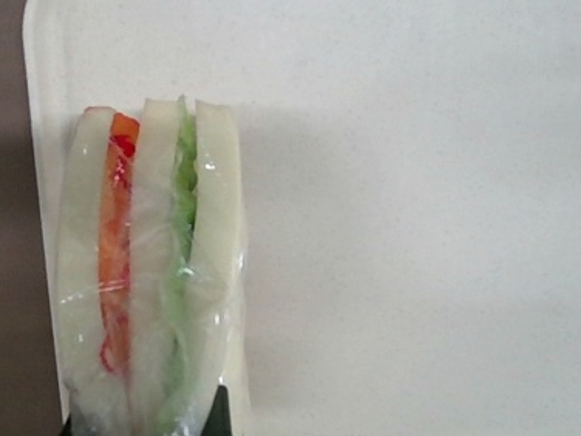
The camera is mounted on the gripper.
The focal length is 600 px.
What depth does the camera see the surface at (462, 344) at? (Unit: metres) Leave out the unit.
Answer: 0.24
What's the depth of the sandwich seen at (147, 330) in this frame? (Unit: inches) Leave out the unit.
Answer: 5
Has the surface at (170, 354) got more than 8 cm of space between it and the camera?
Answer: Yes.
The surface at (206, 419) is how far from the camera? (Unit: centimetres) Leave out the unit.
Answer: 13
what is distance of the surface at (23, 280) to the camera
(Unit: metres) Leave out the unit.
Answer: 0.22
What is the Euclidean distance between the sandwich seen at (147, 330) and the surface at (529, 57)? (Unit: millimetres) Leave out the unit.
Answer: 170
